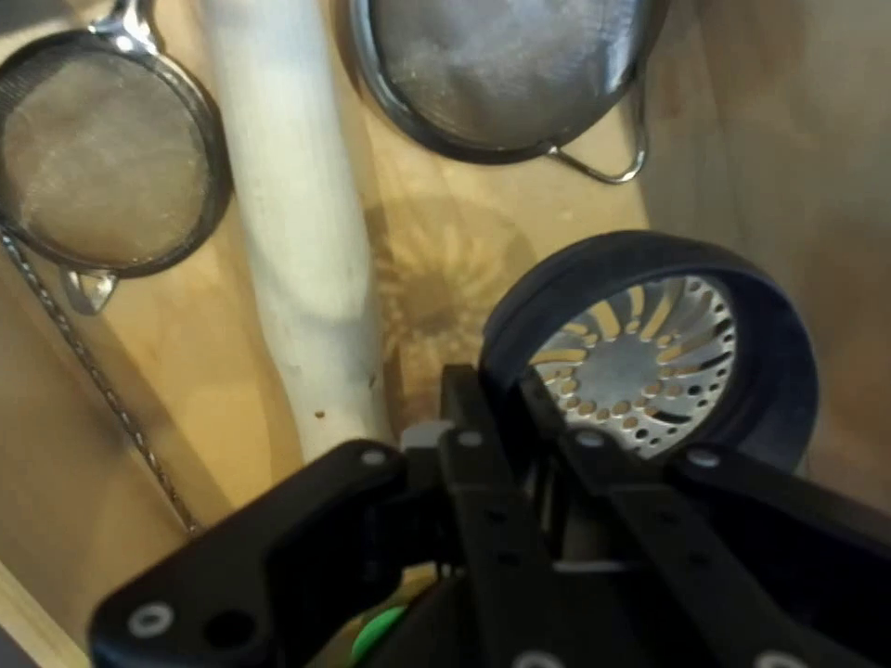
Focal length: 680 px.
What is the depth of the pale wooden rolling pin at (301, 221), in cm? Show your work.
Actual size ≈ 3.5 cm
Opposite edges: (244, 233), (362, 209)
Apparent size = √((362 − 244)² + (233 − 209)²) = 120 px
Depth = focal length × actual size / apparent size = 680 × 3.5 / 120 = 19.8 cm
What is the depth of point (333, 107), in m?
0.19
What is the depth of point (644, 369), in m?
0.18
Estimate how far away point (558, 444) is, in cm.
12.8
